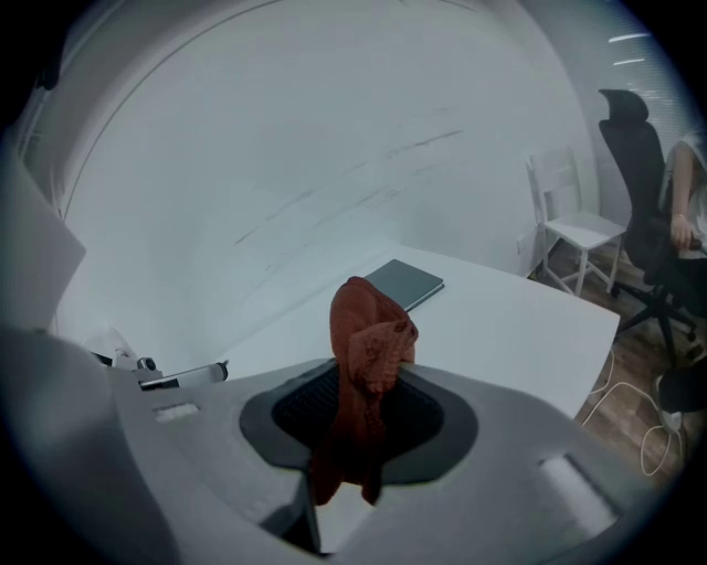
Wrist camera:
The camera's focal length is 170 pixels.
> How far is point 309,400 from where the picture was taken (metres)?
About 0.073 metres.
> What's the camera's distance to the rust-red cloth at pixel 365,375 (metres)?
Roughly 0.089 metres from the viewpoint.
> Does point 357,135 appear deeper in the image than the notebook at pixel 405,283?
Yes
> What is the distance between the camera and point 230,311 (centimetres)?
Point 230,311 sits about 58.4 centimetres away.
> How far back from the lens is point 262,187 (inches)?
Roughly 19.1 inches.
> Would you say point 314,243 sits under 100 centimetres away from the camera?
Yes
